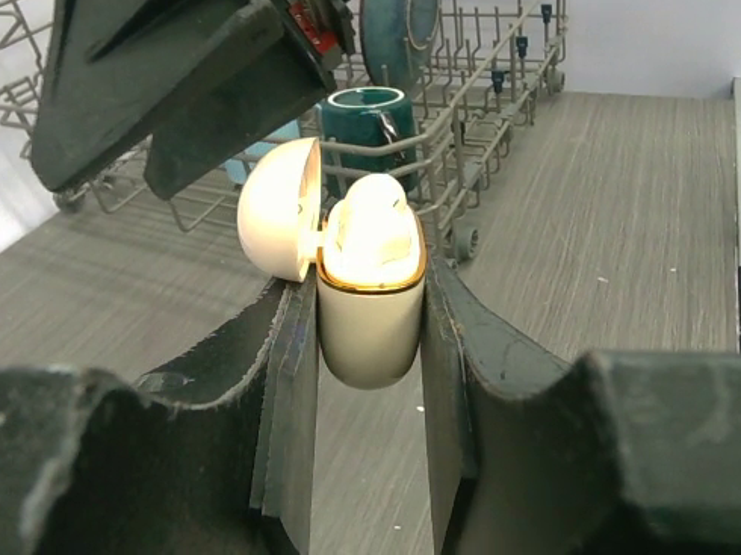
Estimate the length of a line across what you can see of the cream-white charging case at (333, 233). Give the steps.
True size ≈ 5.2 cm
Endpoints: (272, 150), (417, 349)
Apparent size = √((417 − 272)² + (349 − 150)²) = 246 px
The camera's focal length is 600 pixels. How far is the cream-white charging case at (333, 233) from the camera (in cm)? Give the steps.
Distance from the camera = focal length × true size / apparent size = 600 × 5.2 / 246 = 12.7 cm
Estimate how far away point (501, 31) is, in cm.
78.9
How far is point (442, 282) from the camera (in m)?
0.12
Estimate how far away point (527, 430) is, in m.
0.05
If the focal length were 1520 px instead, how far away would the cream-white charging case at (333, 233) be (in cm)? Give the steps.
Distance from the camera = focal length × true size / apparent size = 1520 × 5.2 / 246 = 32.1 cm
